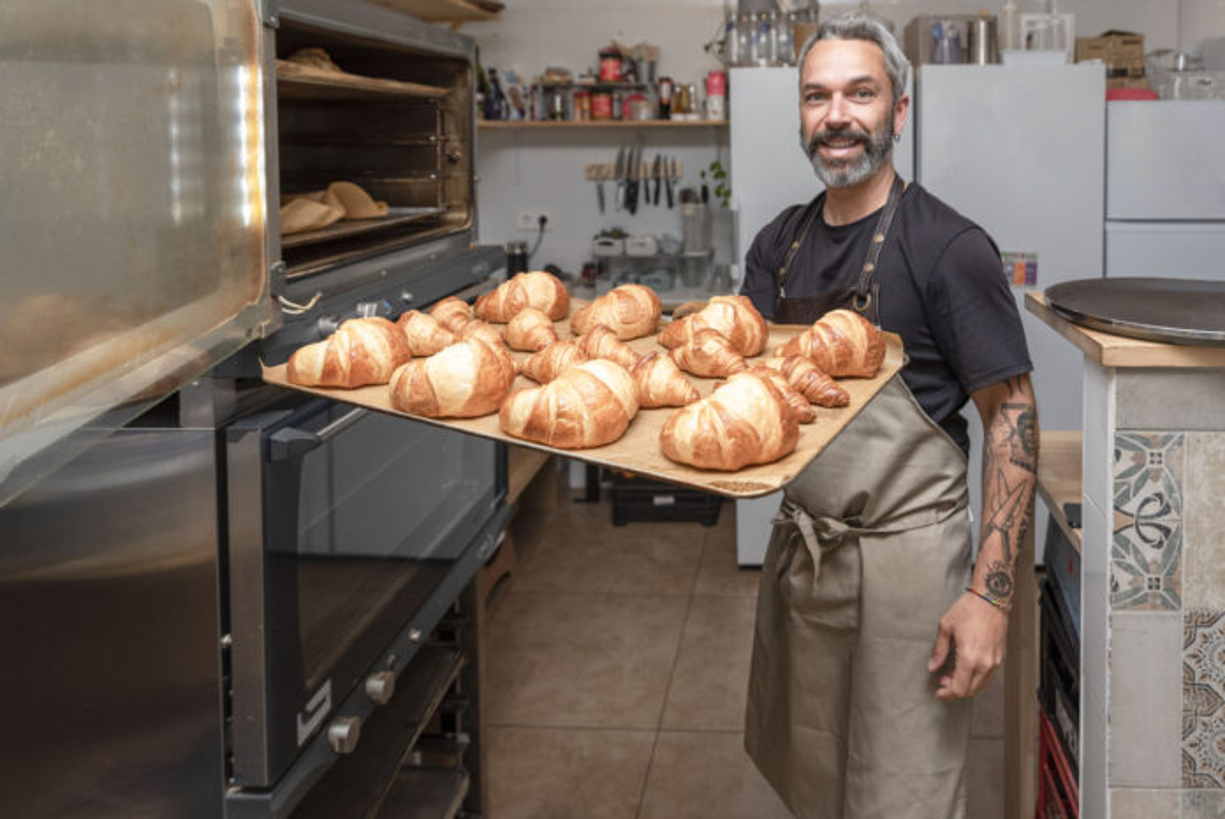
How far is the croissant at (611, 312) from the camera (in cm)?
177.1
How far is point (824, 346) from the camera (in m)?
1.48
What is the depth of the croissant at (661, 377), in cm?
138.8
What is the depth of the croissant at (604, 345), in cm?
153.3
